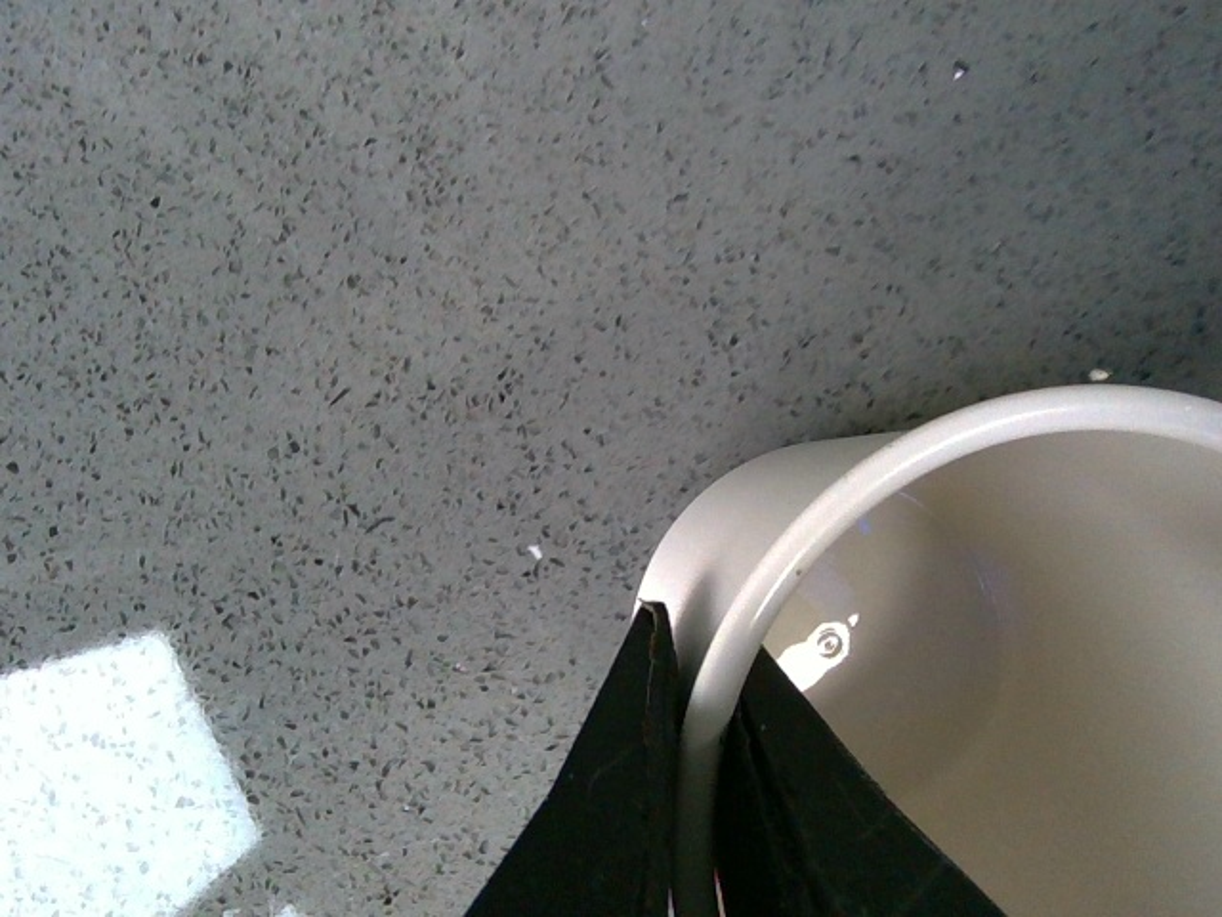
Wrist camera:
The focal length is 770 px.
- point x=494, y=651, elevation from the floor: 0.0 in
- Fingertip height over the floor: 2.9 in
